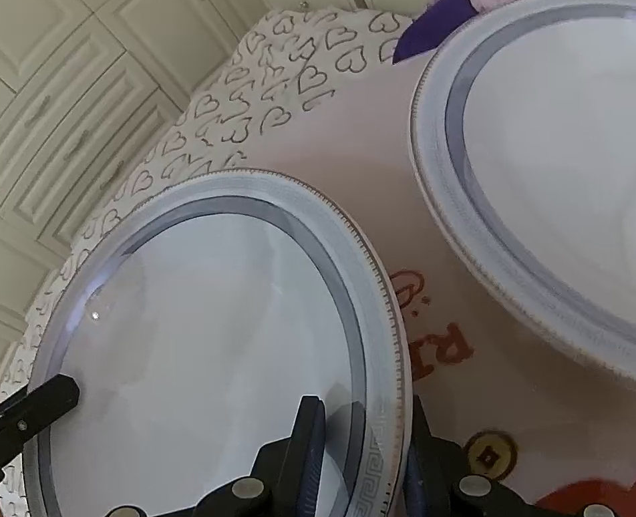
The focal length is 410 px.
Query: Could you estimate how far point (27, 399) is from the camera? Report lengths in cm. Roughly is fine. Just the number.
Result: 15
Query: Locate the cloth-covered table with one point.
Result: (597, 465)
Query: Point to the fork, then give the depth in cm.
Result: No fork in view.
